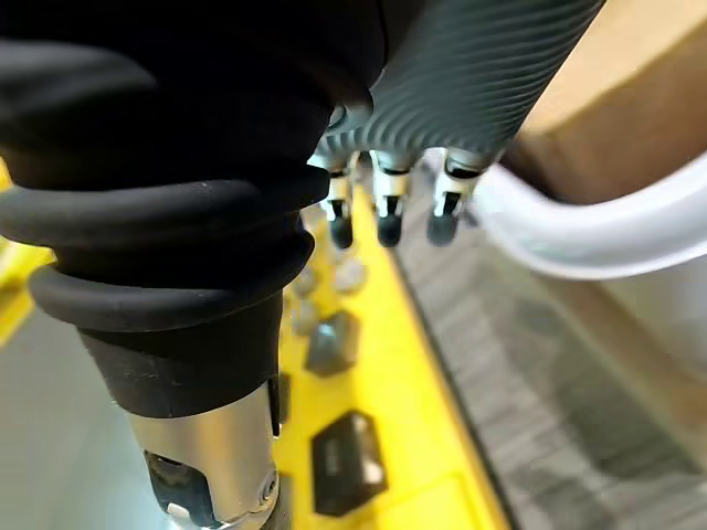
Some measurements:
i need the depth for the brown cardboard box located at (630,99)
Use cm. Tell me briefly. It's 14.7 centimetres away.
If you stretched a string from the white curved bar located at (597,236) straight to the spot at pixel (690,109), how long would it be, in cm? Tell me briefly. My estimate is 8.3 centimetres.
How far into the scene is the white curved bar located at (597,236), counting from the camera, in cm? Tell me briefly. 13.4 centimetres, roughly.
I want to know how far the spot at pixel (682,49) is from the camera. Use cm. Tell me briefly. The depth is 13.5 centimetres.
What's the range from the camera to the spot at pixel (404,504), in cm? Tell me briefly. Roughly 42.5 centimetres from the viewpoint.
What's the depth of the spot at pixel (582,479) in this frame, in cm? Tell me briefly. Looks like 46.2 centimetres.
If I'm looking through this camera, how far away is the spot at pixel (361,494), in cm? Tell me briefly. Approximately 46.7 centimetres.
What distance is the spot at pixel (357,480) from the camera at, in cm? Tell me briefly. Close to 47.9 centimetres.
